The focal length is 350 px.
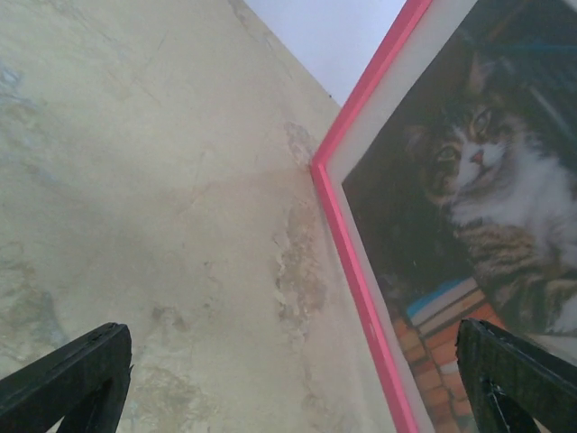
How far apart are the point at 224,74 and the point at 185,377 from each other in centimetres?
33.3

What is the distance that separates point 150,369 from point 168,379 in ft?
0.05

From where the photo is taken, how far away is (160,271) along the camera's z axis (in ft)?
0.88

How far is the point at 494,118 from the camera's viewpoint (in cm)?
27.8

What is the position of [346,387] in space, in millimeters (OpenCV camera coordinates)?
(59, 177, 365)

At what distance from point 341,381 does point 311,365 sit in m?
0.05

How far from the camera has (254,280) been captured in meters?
0.33

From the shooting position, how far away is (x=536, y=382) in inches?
2.54

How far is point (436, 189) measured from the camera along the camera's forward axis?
0.31 m

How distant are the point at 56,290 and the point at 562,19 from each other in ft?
1.25

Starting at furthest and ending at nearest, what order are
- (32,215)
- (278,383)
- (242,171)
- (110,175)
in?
(242,171) > (278,383) > (110,175) > (32,215)

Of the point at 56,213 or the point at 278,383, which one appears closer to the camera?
the point at 56,213

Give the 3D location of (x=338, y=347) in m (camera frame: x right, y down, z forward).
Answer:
(0.053, 0.141, 0.380)

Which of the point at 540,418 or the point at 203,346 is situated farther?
the point at 203,346

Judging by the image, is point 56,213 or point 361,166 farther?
point 361,166

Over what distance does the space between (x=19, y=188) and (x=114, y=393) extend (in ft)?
0.64

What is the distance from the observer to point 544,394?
0.06m

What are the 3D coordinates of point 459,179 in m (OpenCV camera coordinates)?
(0.144, -0.032, 0.297)

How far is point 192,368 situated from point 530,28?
355 mm

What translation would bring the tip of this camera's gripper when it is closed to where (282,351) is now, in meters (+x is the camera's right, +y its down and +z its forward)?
(-0.008, 0.089, 0.227)

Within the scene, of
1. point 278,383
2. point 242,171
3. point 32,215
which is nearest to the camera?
point 32,215

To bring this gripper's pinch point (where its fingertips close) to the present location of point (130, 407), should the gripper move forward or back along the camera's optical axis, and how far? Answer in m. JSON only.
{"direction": "forward", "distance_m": 0.123}

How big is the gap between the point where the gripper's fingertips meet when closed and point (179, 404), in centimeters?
18.9

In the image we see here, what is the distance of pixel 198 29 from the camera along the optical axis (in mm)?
419

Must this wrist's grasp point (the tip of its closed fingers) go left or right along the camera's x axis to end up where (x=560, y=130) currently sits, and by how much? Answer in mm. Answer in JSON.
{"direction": "right", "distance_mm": 188}

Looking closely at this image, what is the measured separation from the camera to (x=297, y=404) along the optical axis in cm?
31.1

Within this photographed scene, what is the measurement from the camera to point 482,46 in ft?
0.94
